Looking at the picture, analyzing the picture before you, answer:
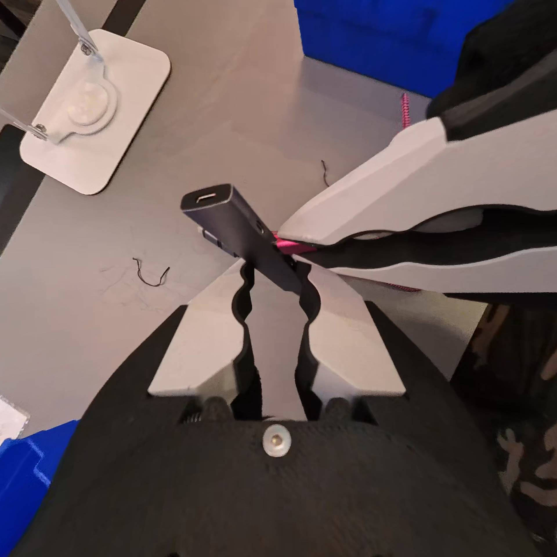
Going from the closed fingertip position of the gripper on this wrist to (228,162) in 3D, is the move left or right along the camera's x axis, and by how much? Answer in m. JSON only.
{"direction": "left", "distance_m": 0.063}

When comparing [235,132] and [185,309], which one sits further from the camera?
[235,132]

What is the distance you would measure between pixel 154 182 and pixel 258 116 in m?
0.159

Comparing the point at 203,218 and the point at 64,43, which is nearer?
the point at 203,218

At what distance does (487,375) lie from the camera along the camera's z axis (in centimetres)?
31.5

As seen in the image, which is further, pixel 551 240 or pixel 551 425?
pixel 551 425

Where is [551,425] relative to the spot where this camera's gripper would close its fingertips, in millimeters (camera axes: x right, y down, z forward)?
(292, 172, 98)

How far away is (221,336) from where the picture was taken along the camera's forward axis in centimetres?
7.8

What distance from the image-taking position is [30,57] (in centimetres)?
36.7

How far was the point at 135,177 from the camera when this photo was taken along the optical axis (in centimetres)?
31.4

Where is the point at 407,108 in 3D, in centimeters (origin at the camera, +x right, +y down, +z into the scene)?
(14.6, -19.3, 26.5)

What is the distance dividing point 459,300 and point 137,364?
28.1 centimetres

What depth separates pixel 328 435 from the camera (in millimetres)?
50

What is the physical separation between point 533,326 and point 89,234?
571 mm

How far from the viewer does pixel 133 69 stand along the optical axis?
0.329 metres

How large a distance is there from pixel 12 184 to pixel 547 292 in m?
0.570

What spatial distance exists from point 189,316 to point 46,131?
1.478 ft

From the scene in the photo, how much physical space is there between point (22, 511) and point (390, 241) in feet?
1.379

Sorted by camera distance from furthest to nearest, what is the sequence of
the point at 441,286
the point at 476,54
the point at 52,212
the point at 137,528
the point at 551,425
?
the point at 52,212, the point at 551,425, the point at 441,286, the point at 476,54, the point at 137,528

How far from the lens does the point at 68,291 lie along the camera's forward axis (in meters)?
0.310

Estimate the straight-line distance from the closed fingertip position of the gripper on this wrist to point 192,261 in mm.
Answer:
173

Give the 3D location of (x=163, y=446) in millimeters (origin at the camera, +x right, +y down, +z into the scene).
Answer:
(-24, 35, 48)

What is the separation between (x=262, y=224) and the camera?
0.098 meters

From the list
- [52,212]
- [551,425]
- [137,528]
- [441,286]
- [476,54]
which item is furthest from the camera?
[52,212]

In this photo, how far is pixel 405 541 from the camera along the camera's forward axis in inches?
1.47

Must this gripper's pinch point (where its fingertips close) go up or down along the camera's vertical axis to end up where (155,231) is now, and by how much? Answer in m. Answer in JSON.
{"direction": "up", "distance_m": 0.044}

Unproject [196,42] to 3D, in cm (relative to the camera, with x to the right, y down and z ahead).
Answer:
(-11.4, -32.6, 32.3)
